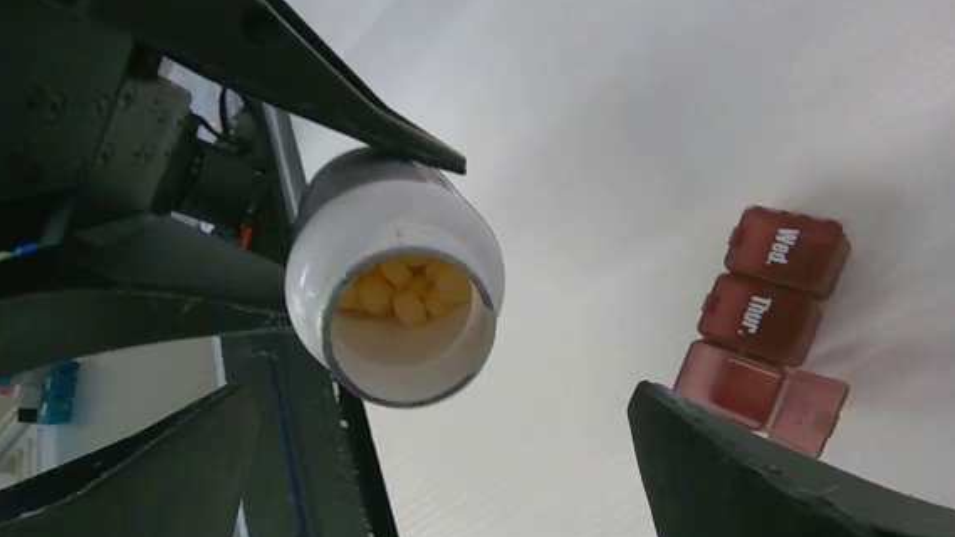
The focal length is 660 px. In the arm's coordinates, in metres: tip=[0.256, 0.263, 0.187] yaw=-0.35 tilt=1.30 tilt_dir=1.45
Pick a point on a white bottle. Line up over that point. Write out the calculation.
White bottle: at (375, 207)
Where the gripper would land: (441, 395)
Gap right in the picture ≈ 0.004 m
Gap up in the picture ≈ 0.035 m
Picture right, in the arm's axes = (cos(yaw), sin(yaw)) = (cos(-0.35), sin(-0.35)) = (0.939, -0.343)
Picture up, in the arm's axes = (-sin(yaw), cos(yaw)) = (0.343, 0.939)
Move = gap right × picture right + gap up × picture up = 0.004 × (0.939, -0.343) + 0.035 × (0.343, 0.939) = (0.016, 0.031) m
Target = tip + move = (0.256, 0.263) + (0.016, 0.031) = (0.272, 0.294) m
Distance to move = √(0.016² + 0.031²) = 0.035 m
Lined up before the move (within 0.02 m)? 0.035 ≥ 0.02, so no
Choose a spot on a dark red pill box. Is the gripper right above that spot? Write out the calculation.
Dark red pill box: at (799, 250)
Where the gripper would land: (441, 395)
Gap right in the picture ≈ 0.053 m
Gap up in the picture ≈ 0.073 m
Picture right, in the arm's axes = (cos(yaw), sin(yaw)) = (cos(-0.35), sin(-0.35)) = (0.939, -0.343)
Picture up, in the arm's axes = (-sin(yaw), cos(yaw)) = (0.343, 0.939)
Move = gap right × picture right + gap up × picture up = 0.053 × (0.939, -0.343) + 0.073 × (0.343, 0.939) = (0.075, 0.050) m
Target = tip + move = (0.256, 0.263) + (0.075, 0.050) = (0.331, 0.313) m
Distance to move = √(0.075² + 0.050²) = 0.090 m
Lined up (within 0.02 m)? 0.090 ≥ 0.02, so no
